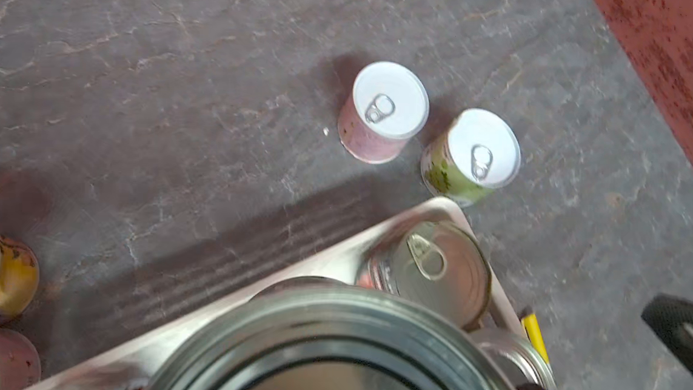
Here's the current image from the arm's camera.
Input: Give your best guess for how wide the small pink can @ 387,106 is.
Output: 7.4 centimetres
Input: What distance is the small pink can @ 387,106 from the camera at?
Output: 38.5 centimetres
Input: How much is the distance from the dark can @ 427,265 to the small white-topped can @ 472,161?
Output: 13.5 centimetres
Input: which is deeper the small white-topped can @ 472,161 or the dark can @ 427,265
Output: the small white-topped can
